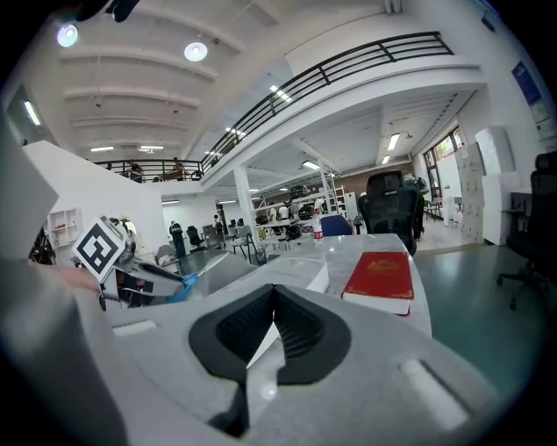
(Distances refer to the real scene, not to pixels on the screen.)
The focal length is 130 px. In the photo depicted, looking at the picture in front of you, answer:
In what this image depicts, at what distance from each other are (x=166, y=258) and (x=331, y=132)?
15.174 feet

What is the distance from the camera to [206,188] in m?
4.405

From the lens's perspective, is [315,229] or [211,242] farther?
[211,242]

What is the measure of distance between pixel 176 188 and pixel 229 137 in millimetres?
2573

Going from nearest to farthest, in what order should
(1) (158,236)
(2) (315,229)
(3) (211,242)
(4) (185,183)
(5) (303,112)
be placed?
(2) (315,229), (5) (303,112), (1) (158,236), (4) (185,183), (3) (211,242)

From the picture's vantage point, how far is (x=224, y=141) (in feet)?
11.571

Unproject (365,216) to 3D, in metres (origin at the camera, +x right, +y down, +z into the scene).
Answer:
(0.731, -0.053, 1.004)

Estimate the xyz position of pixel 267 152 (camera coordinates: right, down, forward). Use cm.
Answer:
(-24.8, -155.0, 269.1)

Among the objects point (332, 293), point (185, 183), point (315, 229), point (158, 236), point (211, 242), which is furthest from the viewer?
point (211, 242)

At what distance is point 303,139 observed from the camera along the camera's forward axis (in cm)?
279.8

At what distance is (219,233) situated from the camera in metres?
5.412

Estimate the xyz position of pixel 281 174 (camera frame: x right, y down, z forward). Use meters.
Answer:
(0.106, -1.923, 5.040)

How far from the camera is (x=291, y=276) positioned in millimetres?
379

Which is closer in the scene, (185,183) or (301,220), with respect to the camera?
(301,220)

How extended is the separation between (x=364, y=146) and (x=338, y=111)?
2.531m

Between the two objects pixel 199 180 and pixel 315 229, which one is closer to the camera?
pixel 315 229

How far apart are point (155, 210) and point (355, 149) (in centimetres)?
577.9

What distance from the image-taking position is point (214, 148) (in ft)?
12.732

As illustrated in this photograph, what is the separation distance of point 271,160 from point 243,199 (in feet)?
5.059

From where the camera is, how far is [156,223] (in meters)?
2.383

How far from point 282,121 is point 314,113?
0.610 meters

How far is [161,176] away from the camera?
3699mm

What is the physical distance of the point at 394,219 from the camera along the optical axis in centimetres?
90.9
